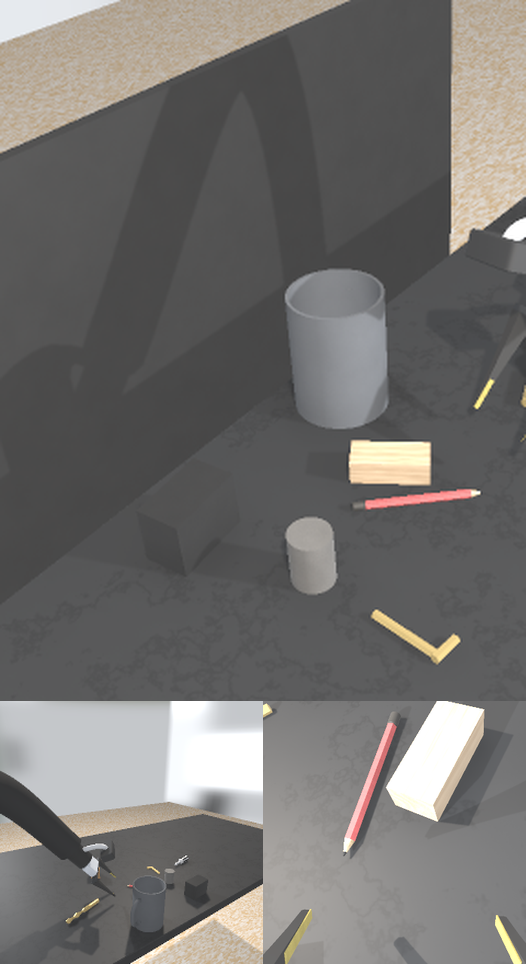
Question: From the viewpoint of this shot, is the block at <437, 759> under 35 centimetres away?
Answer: yes

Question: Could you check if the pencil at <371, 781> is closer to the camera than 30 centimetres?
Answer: yes

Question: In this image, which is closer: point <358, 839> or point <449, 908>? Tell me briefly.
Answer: That would be point <449, 908>.

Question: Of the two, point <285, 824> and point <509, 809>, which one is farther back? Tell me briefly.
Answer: That would be point <285, 824>.

